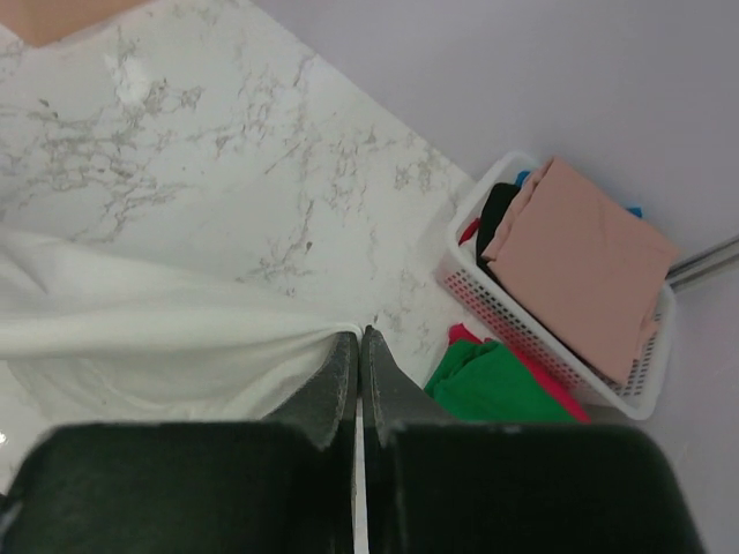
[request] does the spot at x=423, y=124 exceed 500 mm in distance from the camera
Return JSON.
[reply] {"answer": true}
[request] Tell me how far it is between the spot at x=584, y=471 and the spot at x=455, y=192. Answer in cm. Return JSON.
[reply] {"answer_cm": 73.9}
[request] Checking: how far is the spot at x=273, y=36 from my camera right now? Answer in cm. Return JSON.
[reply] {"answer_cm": 73.9}
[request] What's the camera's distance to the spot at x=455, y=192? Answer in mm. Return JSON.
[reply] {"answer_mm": 743}
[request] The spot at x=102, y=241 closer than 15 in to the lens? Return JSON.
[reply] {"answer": false}
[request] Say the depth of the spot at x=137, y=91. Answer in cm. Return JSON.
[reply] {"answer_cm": 59.3}
